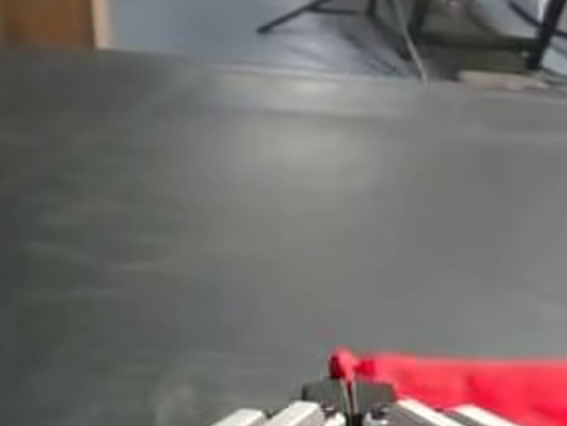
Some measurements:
need distance point (x=337, y=323) to point (x=534, y=267)
Use centimeters.

10.1

For this image, determine the depth of point (x=156, y=136). Use centimeters.

31.6

Work out whether point (x=355, y=18) or point (x=283, y=393) is the more distant one.

point (x=355, y=18)

Give the depth of point (x=337, y=323) relative to the camera. Use centimeters.

24.3

Which one's nearer, point (x=420, y=369) or point (x=454, y=58)?

point (x=420, y=369)

Point (x=355, y=18) to point (x=283, y=393), how far in centimeters?

236.8

What depth would a depth sensor at the camera report for point (x=534, y=267) in centimeters?

28.3

Distance of point (x=156, y=136) relative to point (x=454, y=58) in centimeters?

213.3

